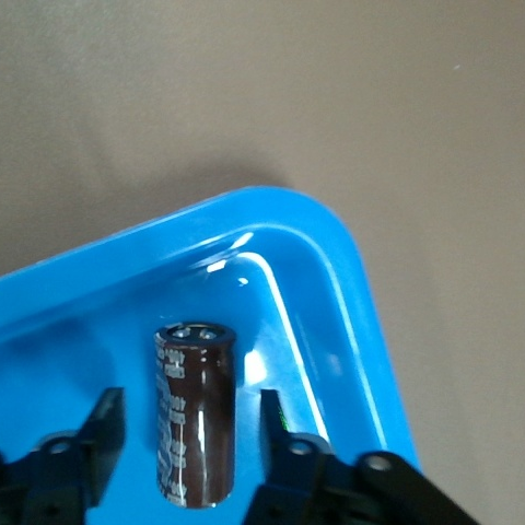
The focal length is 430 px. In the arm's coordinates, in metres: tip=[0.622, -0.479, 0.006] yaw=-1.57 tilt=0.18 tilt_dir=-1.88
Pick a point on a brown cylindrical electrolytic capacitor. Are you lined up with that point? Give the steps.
Brown cylindrical electrolytic capacitor: at (194, 421)
Where the gripper would land: (190, 427)
Error right in the image ≈ -0.001 m
Error up in the image ≈ 0.015 m
Image right, in the arm's axes = (cos(yaw), sin(yaw)) = (cos(-1.57), sin(-1.57)) = (0.001, -1.000)
Image up, in the arm's axes = (-sin(yaw), cos(yaw)) = (1.000, 0.001)
Move = error right × image right + error up × image up = -0.001 × (0.001, -1.000) + 0.015 × (1.000, 0.001) = (0.015, 0.001) m
Goal = tip + move = (0.622, -0.479) + (0.015, 0.001) = (0.637, -0.478) m
Distance to move = √(0.015² + 0.001²) = 0.015 m
Lined up (within 0.02 m)? 0.015 < 0.02, so yes
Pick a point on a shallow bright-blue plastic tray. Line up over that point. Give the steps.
Shallow bright-blue plastic tray: at (345, 284)
Where the gripper would land: (190, 427)
Error right in the image ≈ 0.050 m
Error up in the image ≈ 0.058 m
Image right, in the arm's axes = (cos(yaw), sin(yaw)) = (cos(-1.57), sin(-1.57)) = (0.001, -1.000)
Image up, in the arm's axes = (-sin(yaw), cos(yaw)) = (1.000, 0.001)
Move = error right × image right + error up × image up = 0.050 × (0.001, -1.000) + 0.058 × (1.000, 0.001) = (0.058, -0.050) m
Goal = tip + move = (0.622, -0.479) + (0.058, -0.050) = (0.680, -0.529) m
Distance to move = √(0.058² + (-0.050)²) = 0.077 m
Lined up to begin with (within 0.02 m)? 0.077 ≥ 0.02, so no
